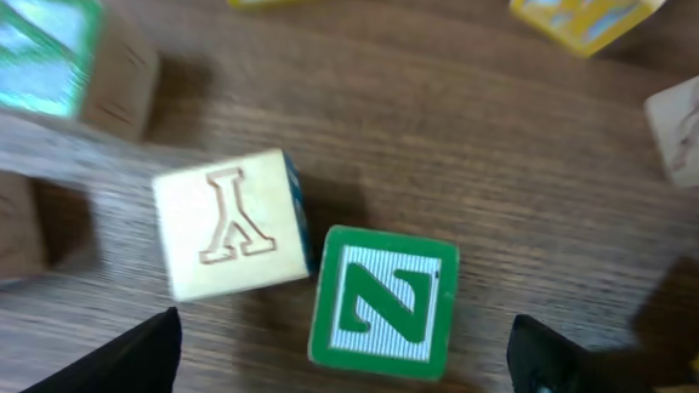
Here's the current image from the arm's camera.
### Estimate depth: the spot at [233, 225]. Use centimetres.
The camera depth at the spot at [233, 225] is 8.8 centimeters.

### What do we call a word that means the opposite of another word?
A word with the opposite meaning is called an antonym.

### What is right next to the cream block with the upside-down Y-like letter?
A green-and-white letter block

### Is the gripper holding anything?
No, nothing

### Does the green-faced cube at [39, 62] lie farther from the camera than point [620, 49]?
Nope.

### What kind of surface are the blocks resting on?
They are on a brown surface with a wood grain.

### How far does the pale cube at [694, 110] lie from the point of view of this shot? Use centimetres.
Relative to the camera, the pale cube at [694, 110] sits at a depth of 10.7 centimeters.

